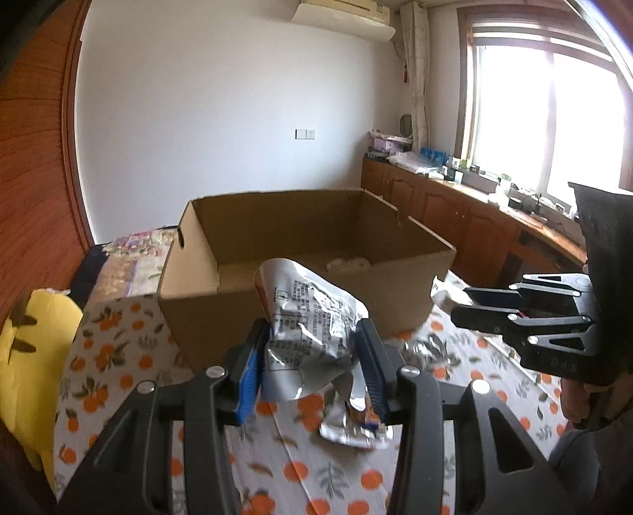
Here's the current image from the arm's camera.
Prompt: How far back from the lens is the open cardboard box @ <301, 254>?
Response: 45 centimeters

Prompt: Estimate the camera's range to pixel <402, 207>.
Response: 179 centimeters

Prompt: Tell me if the crumpled silver snack packet @ <309, 313> is nearer to the camera than 4.9 centimeters.
Response: no

Prompt: I'm trying to figure out if pixel <384, 254> or pixel <460, 97> is closer to the camera. Which?
Response: pixel <384, 254>

Prompt: Estimate depth: pixel <136, 162>.
Response: 137 centimeters

Prompt: Tell me whether pixel <496, 276> is closer to the camera than pixel <434, 228>.
Response: yes

Prompt: Along the viewing direction, how far away is pixel <322, 69>?
Response: 155 centimeters

